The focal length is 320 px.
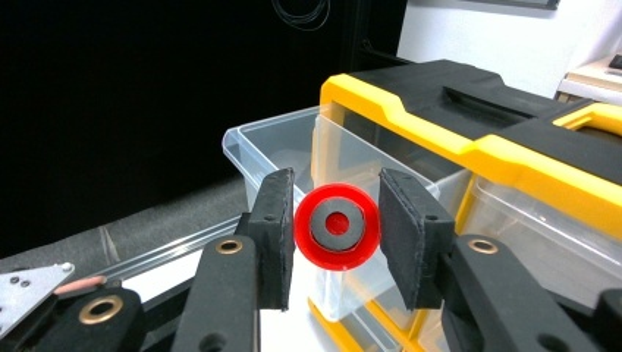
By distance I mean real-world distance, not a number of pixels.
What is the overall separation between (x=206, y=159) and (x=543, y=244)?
4.811ft

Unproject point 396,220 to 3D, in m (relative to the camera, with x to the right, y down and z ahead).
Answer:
(0.023, 0.012, 0.084)

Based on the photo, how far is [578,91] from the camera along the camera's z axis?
3.485 feet

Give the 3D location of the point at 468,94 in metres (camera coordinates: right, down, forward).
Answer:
(0.116, -0.060, 0.233)

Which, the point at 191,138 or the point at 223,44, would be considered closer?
the point at 223,44

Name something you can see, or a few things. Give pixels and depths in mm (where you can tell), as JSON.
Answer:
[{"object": "red disc", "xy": [336, 225], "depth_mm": 88}, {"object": "clear drawer", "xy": [275, 147]}]

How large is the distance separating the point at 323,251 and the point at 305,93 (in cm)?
158.0

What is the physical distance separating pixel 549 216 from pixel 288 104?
148.9cm

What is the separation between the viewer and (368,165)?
0.219 m

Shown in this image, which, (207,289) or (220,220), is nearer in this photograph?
(207,289)

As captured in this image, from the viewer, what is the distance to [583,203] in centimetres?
13.9

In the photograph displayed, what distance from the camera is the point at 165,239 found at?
4.592 feet

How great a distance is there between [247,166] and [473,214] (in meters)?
0.140

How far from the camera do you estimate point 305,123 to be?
0.253 metres

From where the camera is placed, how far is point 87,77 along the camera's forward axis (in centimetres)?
102.4

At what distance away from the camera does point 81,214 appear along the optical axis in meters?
1.265

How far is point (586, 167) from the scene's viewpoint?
5.85 inches
